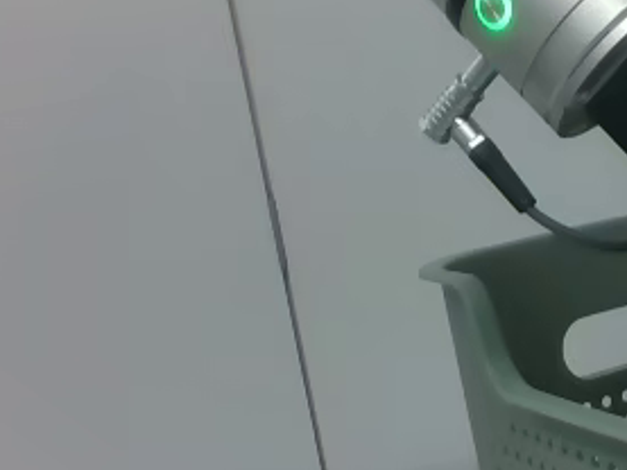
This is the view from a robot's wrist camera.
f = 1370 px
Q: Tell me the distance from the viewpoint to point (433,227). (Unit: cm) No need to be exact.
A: Approximately 90 cm.
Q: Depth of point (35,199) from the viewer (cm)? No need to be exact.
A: Approximately 83 cm.
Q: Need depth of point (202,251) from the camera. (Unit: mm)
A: Approximately 863 mm.
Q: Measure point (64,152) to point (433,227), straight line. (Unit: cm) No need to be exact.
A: Approximately 24 cm.
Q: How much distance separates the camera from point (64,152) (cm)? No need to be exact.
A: Approximately 83 cm.
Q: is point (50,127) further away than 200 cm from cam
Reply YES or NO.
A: NO.
